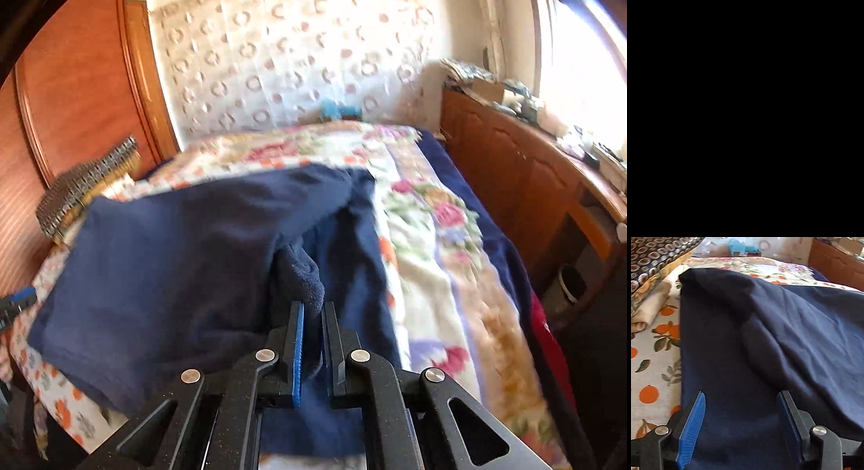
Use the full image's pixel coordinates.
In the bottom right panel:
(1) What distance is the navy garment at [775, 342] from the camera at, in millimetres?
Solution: About 180 millimetres
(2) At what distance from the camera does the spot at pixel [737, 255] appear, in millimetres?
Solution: About 1741 millimetres
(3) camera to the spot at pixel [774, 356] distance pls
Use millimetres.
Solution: About 172 millimetres
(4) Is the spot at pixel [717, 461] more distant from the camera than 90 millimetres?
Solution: Yes
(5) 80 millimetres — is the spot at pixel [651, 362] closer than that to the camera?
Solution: No
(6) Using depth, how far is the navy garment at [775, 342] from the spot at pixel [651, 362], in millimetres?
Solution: About 131 millimetres
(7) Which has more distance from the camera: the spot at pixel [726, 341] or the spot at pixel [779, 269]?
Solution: The spot at pixel [779, 269]
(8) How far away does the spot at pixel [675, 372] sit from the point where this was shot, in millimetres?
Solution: About 175 millimetres
